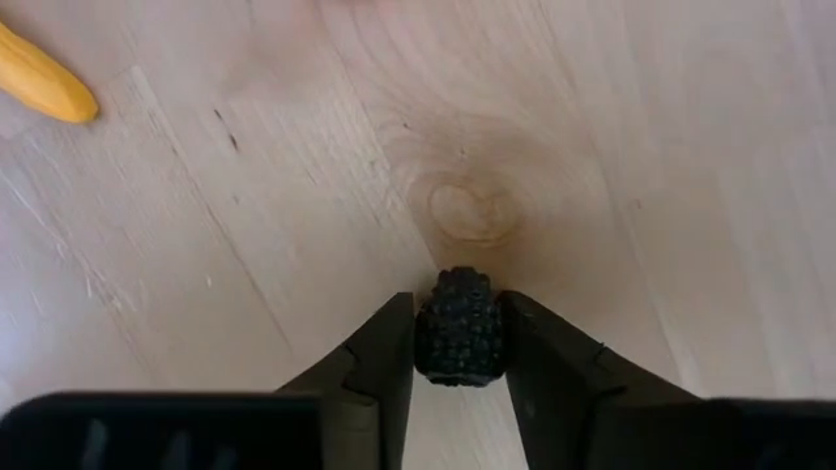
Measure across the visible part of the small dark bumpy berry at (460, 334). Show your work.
Real span ≈ 2.6 cm
Edge pixels: (460, 266), (460, 385)
Span in the image = 385 − 266 = 119 px
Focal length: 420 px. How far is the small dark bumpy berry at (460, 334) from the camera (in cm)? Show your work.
Depth = focal length × real span ÷ span in the image = 420 × 2.6 ÷ 119 = 9.2 cm
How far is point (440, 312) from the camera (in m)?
0.091
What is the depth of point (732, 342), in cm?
9.2
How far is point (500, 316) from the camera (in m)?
0.094
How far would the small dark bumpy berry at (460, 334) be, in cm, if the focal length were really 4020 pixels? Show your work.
Depth = focal length × real span ÷ span in the image = 4020 × 2.6 ÷ 119 = 87.8 cm
